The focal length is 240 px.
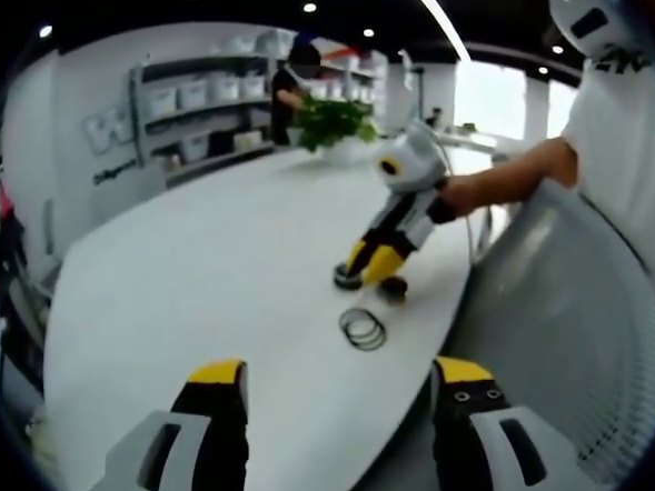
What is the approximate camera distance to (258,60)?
6.189 ft

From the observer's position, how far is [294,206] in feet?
1.947

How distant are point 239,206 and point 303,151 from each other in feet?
2.849

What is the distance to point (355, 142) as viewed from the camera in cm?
89.7

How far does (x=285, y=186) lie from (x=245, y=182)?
0.209 metres

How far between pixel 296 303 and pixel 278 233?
202 millimetres

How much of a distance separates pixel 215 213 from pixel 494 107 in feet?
17.338

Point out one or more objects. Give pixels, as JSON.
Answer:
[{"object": "white short-sleeve shirt", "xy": [623, 136]}]

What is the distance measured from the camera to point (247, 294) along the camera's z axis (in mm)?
321

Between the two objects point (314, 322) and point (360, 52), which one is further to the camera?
point (360, 52)

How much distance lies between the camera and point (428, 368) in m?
0.205

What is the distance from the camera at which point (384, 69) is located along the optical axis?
11.866 feet

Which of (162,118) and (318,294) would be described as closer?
(318,294)

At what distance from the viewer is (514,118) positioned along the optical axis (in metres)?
3.081

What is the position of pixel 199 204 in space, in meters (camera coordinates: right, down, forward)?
(-0.419, -0.135, 0.687)

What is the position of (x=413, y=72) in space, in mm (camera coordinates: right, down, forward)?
(768, -1602, 1644)

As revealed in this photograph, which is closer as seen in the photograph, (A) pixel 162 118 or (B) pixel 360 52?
(A) pixel 162 118

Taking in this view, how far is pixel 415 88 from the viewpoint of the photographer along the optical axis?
3897 millimetres
